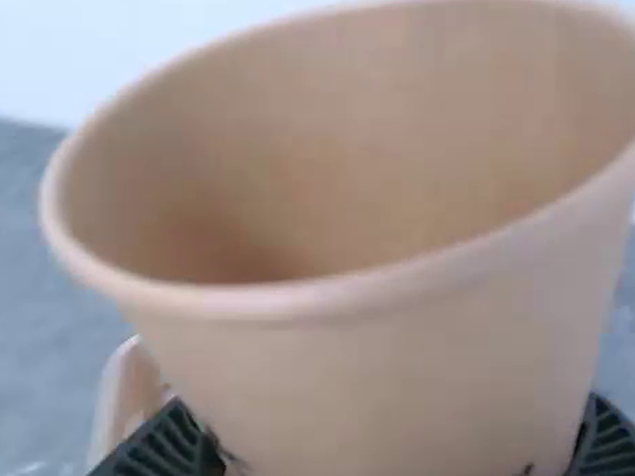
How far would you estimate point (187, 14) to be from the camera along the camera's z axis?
419mm

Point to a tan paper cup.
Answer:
(383,242)

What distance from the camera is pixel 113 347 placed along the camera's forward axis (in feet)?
1.249

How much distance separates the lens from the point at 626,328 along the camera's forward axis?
0.427 metres

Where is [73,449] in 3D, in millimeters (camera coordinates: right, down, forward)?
(-136, 118, 342)

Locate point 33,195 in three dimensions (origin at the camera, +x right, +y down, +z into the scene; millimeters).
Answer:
(-201, -30, 445)

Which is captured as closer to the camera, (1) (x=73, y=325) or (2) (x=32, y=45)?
(1) (x=73, y=325)

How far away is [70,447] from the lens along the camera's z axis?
343mm

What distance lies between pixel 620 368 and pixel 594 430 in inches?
13.88

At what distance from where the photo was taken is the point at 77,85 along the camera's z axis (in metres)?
0.477

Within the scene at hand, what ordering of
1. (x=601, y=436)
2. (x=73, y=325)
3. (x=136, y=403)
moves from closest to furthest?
1. (x=601, y=436)
2. (x=136, y=403)
3. (x=73, y=325)

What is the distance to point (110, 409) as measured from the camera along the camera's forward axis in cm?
19.5

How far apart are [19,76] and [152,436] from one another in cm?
45.7

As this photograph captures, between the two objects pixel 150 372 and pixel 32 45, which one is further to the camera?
pixel 32 45

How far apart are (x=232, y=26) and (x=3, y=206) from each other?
7.90 inches

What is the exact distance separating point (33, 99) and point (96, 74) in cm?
6.7

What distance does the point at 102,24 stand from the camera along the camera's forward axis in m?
0.434

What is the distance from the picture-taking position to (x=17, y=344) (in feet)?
1.234
